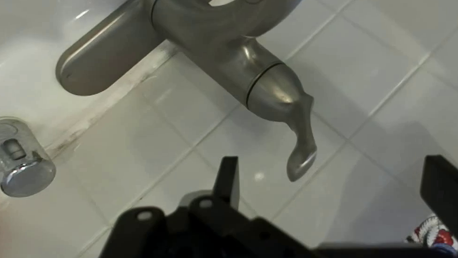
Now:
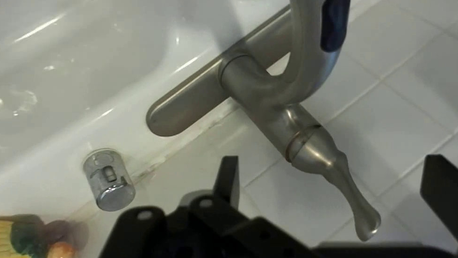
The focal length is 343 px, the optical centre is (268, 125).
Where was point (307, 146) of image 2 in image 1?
[271, 89]
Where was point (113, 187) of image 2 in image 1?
[22, 165]
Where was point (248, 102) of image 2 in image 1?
[192, 42]
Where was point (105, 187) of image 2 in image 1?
[10, 167]
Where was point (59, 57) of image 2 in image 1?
out of view
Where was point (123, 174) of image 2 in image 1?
[35, 148]
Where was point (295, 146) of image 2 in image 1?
[256, 90]
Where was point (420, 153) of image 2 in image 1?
[386, 88]
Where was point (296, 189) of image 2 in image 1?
[256, 142]
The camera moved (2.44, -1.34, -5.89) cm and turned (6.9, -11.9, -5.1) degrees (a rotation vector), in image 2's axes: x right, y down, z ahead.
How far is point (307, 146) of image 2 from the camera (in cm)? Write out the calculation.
Match in image 1: (271, 89)
Lens distortion: small
Without the rotation = (271, 89) rotated by (-6.9, 11.9, 5.1) degrees = (345, 134)
Disparity in x = 345 - 307 = 38 px
Pixels from centre = 345 - 268 = 77 px
Depth = (focal length · move right - pixels from centre · move ahead) / disparity = (343 · 2.44 - 77 · (-5.89)) / 38 = (836.92 - (-453.53)) / 38 = 1290.45 / 38 = 34.0 cm
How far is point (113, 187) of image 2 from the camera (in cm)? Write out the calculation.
Match in image 1: (22, 165)
Lens distortion: small
Without the rotation = (22, 165) rotated by (-6.9, 11.9, 5.1) degrees = (110, 184)
Disparity in x = 110 - 113 = -3 px, too small to triangulate
Depth ≈ 38.0 cm
